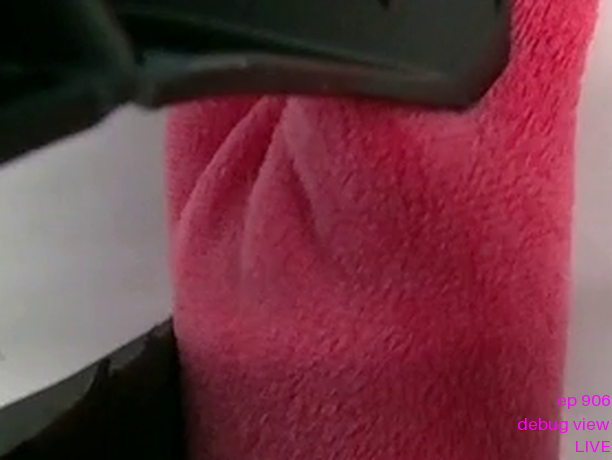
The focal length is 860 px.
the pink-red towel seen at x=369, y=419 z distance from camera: 12 cm
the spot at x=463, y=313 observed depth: 12 cm
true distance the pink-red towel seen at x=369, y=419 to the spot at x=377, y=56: 6 cm
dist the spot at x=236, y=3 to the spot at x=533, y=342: 7 cm
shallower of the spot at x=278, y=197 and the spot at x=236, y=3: the spot at x=236, y=3
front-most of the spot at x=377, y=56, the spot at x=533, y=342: the spot at x=377, y=56
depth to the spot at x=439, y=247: 12 cm
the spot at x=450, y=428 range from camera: 12 cm
